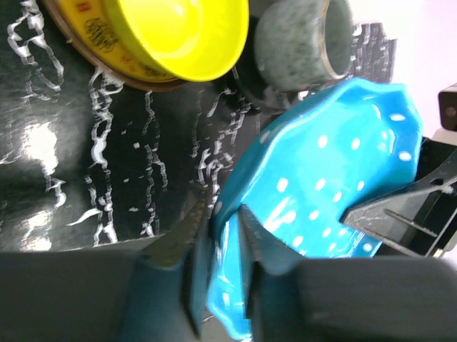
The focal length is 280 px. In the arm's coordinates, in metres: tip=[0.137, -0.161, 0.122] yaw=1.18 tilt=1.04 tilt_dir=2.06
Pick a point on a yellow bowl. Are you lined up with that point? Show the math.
Yellow bowl: at (193, 39)
Where the gripper would land if it went straight down: (124, 182)
Error right in the image ~ 0.056 m
Error up in the image ~ 0.121 m
Image right, in the arm's axes = (cos(yaw), sin(yaw)) = (cos(1.18), sin(1.18)) = (0.381, 0.925)
Image up, in the arm's axes = (-sin(yaw), cos(yaw)) = (-0.925, 0.381)
Move = error right * image right + error up * image up = 0.056 * (0.381, 0.925) + 0.121 * (-0.925, 0.381) = (-0.091, 0.098) m
New position = tip + move = (0.137, -0.161) + (-0.091, 0.098) = (0.046, -0.063) m
Distance to move = sqrt((-0.091)**2 + 0.098**2) = 0.134 m
Lined up (within 0.02 m)? 0.134 >= 0.02, so no
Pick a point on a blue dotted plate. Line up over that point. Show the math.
Blue dotted plate: at (343, 149)
Where the gripper would land if it went straight down: (124, 182)
Error right in the image ~ 0.084 m
Error up in the image ~ 0.032 m
Image right, in the arm's axes = (cos(yaw), sin(yaw)) = (cos(1.18), sin(1.18)) = (0.381, 0.925)
Image up, in the arm's axes = (-sin(yaw), cos(yaw)) = (-0.925, 0.381)
Move = error right * image right + error up * image up = 0.084 * (0.381, 0.925) + 0.032 * (-0.925, 0.381) = (0.002, 0.090) m
New position = tip + move = (0.137, -0.161) + (0.002, 0.090) = (0.139, -0.071) m
Distance to move = sqrt(0.002**2 + 0.090**2) = 0.090 m
Lined up already (within 0.02 m)? 0.090 >= 0.02, so no
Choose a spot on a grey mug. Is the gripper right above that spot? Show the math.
Grey mug: at (303, 35)
Where the gripper would land if it went straight down: (124, 182)
Error right in the image ~ 0.134 m
Error up in the image ~ 0.130 m
Image right, in the arm's axes = (cos(yaw), sin(yaw)) = (cos(1.18), sin(1.18)) = (0.381, 0.925)
Image up, in the arm's axes = (-sin(yaw), cos(yaw)) = (-0.925, 0.381)
Move = error right * image right + error up * image up = 0.134 * (0.381, 0.925) + 0.130 * (-0.925, 0.381) = (-0.069, 0.173) m
New position = tip + move = (0.137, -0.161) + (-0.069, 0.173) = (0.068, 0.012) m
Distance to move = sqrt((-0.069)**2 + 0.173**2) = 0.186 m
Lined up (within 0.02 m)? 0.186 >= 0.02, so no
